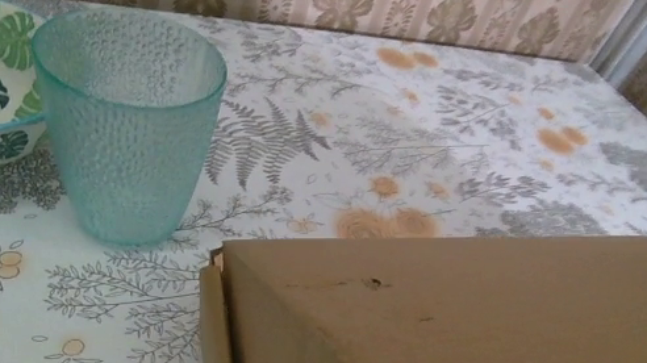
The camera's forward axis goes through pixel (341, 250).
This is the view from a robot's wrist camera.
Q1. position of the teal cup wrt camera, x right, y down, z forward, units millimeters?
A1. [-108, -85, 261]

